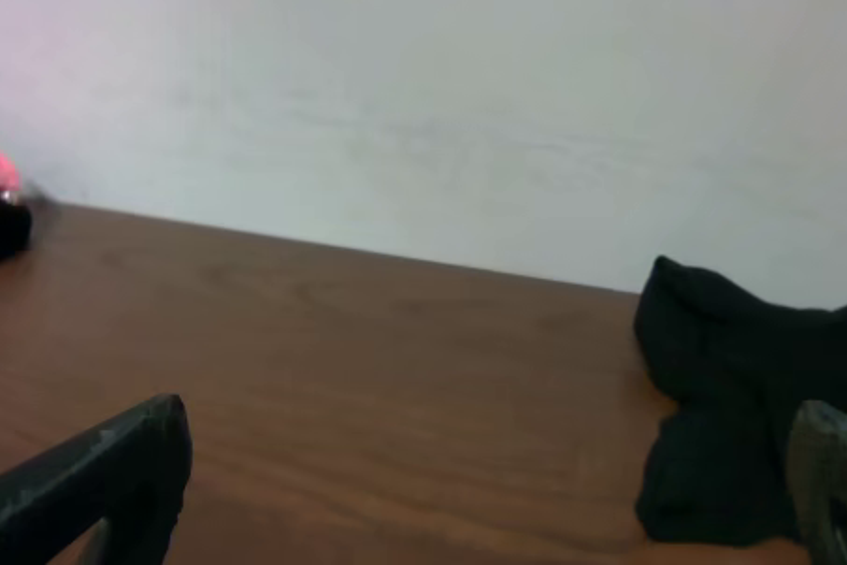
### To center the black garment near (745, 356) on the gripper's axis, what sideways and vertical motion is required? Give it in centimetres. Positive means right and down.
(+19.5, +21.3)

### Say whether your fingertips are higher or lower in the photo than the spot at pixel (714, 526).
higher

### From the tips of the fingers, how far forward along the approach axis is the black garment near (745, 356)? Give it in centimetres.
30.9

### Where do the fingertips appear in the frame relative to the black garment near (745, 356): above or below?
below

